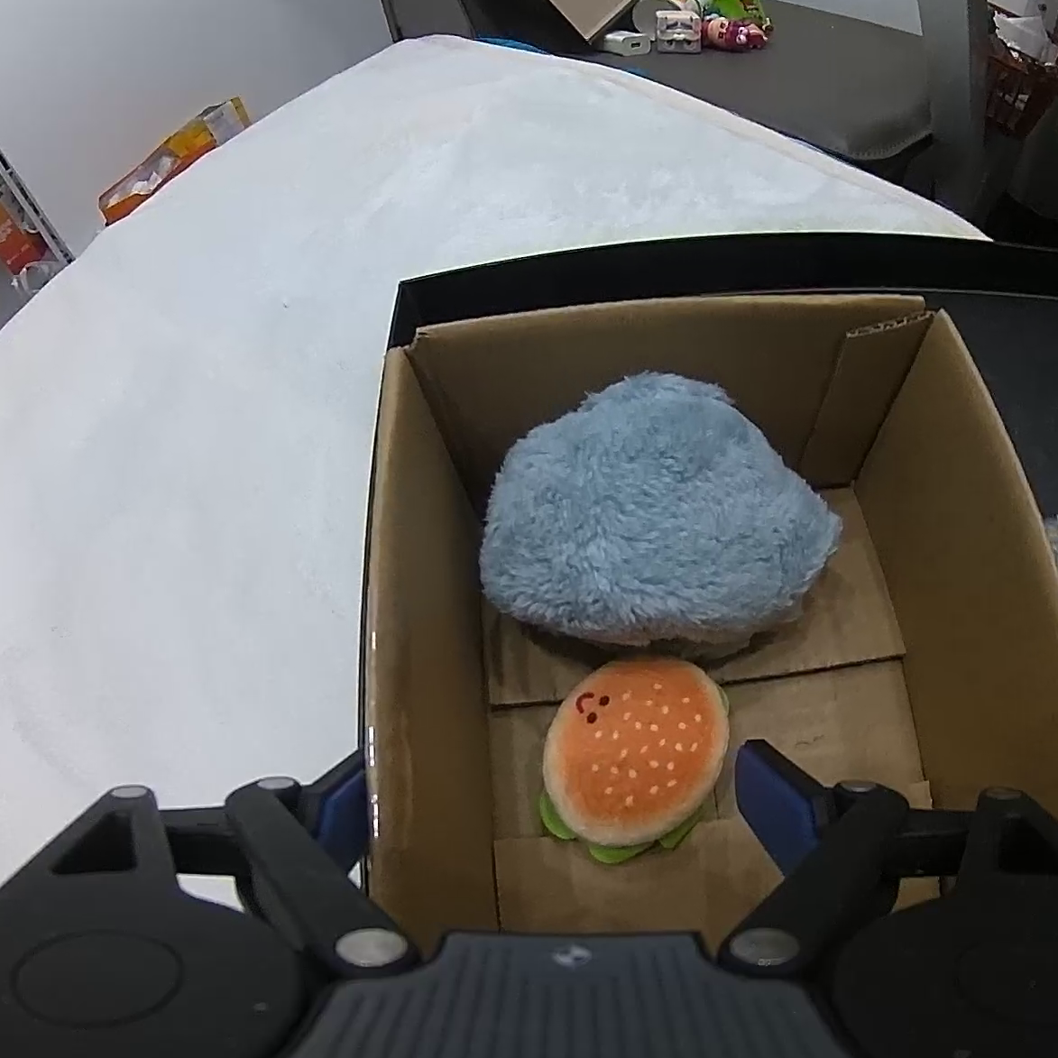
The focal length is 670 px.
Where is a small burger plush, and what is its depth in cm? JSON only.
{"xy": [635, 764], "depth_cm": 17.9}
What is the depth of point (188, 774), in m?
0.232
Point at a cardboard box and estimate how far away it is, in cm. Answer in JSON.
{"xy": [975, 529], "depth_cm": 15.4}
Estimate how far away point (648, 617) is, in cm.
16.1
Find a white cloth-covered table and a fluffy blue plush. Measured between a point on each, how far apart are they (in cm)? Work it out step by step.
White cloth-covered table: at (125, 439), depth ≈ 31.5 cm
Fluffy blue plush: at (650, 522), depth ≈ 15.8 cm
Offset in the image plane ≈ 28.1 cm
Depth offset = 31.5 - 15.8 = 15.7 cm
Distance = √(offset in the image plane² + depth offset²) = √(28.1² + 15.7²) = 32.2 cm
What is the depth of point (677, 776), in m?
0.177
